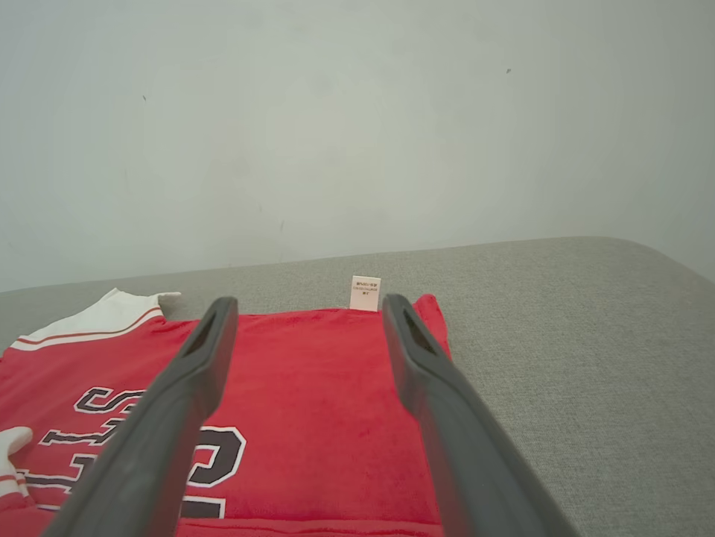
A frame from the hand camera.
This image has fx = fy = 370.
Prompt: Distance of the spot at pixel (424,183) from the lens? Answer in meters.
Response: 0.633 meters

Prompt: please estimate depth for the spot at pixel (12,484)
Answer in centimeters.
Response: 19.0 centimeters

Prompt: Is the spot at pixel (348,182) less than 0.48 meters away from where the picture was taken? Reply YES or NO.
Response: NO

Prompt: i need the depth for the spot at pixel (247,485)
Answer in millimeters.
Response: 200 millimeters

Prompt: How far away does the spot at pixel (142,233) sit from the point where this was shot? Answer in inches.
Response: 26.6 inches

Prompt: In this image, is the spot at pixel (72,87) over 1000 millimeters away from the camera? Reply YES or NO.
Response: NO

